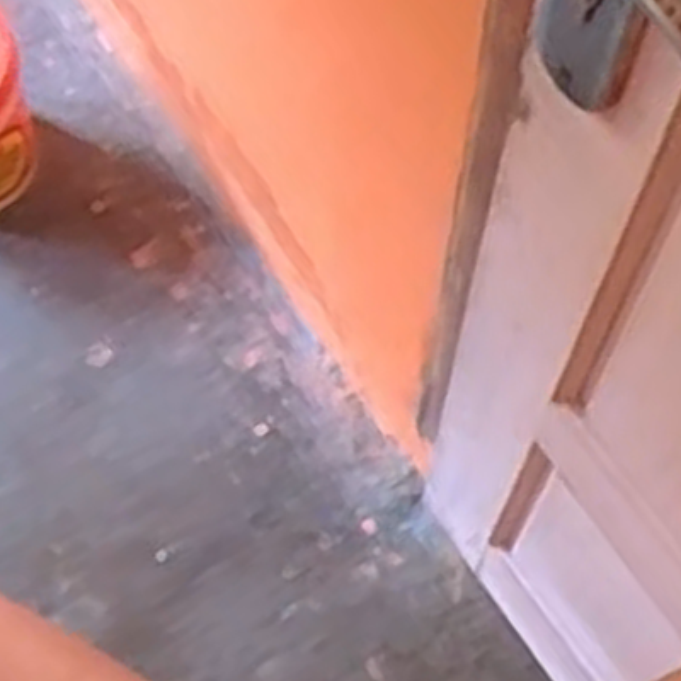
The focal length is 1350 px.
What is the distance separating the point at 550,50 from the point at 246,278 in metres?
0.844

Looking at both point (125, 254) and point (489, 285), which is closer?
point (489, 285)

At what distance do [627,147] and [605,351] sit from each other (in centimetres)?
20.2

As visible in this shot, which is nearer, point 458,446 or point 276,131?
point 458,446

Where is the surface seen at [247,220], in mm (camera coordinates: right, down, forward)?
(-99, -128, 1455)

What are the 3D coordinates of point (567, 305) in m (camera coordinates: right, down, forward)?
(0.136, -0.021, 0.808)

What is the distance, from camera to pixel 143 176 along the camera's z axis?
153.3cm

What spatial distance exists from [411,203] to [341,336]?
20.8 centimetres

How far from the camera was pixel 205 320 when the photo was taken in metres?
1.453

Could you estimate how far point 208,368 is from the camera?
1438mm

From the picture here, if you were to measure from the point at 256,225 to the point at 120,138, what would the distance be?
215 millimetres

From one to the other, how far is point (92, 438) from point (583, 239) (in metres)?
0.781

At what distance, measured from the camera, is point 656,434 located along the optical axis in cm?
82.4

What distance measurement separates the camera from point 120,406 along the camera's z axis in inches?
55.79

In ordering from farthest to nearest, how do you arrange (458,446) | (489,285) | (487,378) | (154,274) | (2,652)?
(154,274)
(458,446)
(487,378)
(489,285)
(2,652)

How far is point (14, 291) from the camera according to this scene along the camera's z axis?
1.470 m

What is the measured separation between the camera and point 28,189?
1.512 m

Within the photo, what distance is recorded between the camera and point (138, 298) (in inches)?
57.75

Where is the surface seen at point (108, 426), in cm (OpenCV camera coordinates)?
(-24.2, 9.0, 140.7)

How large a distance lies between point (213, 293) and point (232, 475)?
0.204 meters

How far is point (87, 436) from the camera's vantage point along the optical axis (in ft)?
4.596

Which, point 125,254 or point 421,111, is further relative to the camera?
point 125,254

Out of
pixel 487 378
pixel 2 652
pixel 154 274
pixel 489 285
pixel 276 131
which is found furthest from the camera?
pixel 154 274
